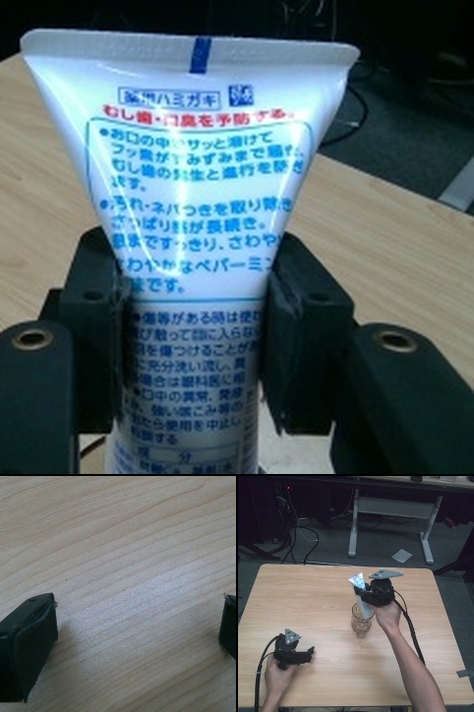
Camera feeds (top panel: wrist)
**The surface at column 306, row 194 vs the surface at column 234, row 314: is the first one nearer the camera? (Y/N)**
N

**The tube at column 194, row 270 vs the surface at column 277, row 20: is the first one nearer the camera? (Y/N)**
Y

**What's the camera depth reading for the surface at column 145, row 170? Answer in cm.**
In this image, the depth of the surface at column 145, row 170 is roughly 8.9cm.

